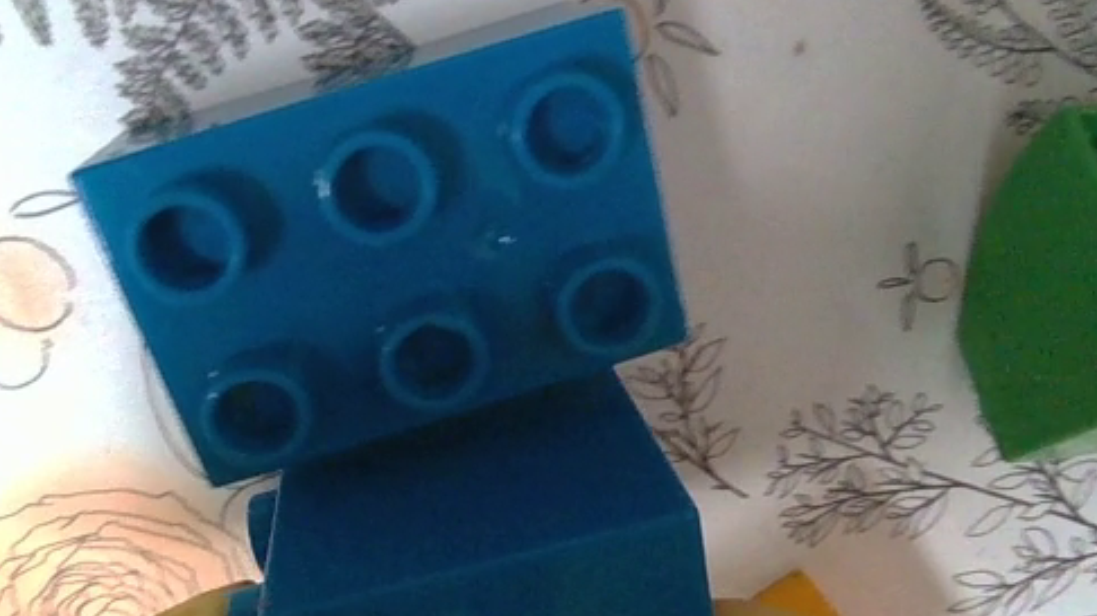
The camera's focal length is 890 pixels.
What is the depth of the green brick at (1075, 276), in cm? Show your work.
Real size ≈ 3.7 cm
Opposite edges: (1075, 109), (1075, 452)
Size in pixels = 452 − 109 = 343 px
Depth = focal length × real size / size in pixels = 890 × 3.7 / 343 = 9.6 cm
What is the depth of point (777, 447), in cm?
11.3
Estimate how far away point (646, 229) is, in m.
0.08
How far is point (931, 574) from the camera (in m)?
0.12
